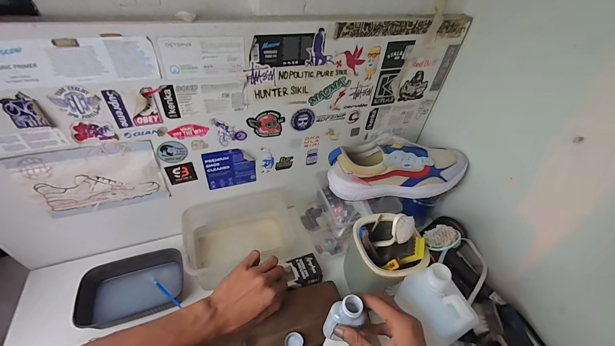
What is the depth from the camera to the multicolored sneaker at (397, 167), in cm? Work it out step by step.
Edge pixels: (328, 169), (468, 165)
Real size across the view ≈ 30.1 cm
Apparent size = √((468 - 328)² + (169 - 165)²) = 140 px
Focal length ≈ 270 px
Depth = focal length · real size / apparent size = 270 · 30.1 / 140 = 58.0 cm
